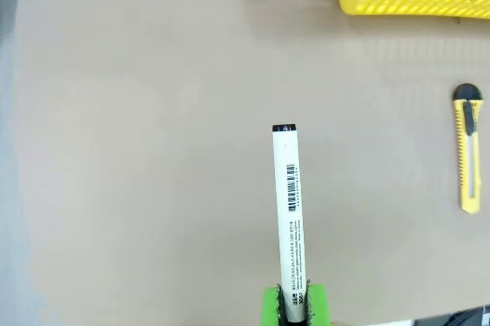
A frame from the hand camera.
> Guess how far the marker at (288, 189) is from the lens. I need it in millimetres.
The marker at (288, 189) sits about 127 millimetres away.
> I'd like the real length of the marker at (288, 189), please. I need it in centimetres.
around 8.1 centimetres
